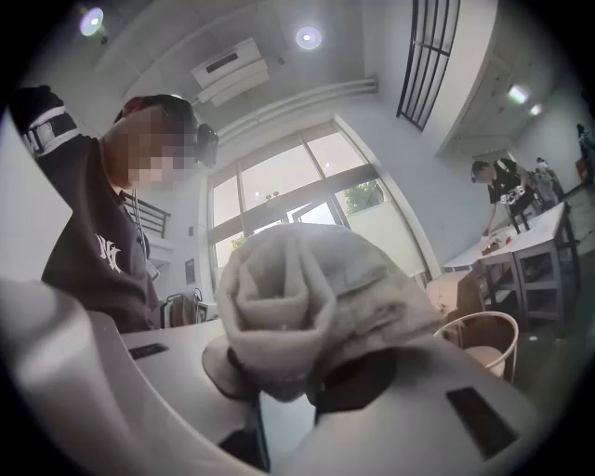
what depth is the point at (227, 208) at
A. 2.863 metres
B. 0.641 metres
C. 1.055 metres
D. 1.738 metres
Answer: A
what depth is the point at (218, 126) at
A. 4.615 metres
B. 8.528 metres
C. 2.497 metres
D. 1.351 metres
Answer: C
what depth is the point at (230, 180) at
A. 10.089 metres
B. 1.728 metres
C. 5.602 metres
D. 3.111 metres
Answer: D
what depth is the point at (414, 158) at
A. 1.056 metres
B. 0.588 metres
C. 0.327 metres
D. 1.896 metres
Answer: D
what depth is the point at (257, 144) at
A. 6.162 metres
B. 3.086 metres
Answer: B
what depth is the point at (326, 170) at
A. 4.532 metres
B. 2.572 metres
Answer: B
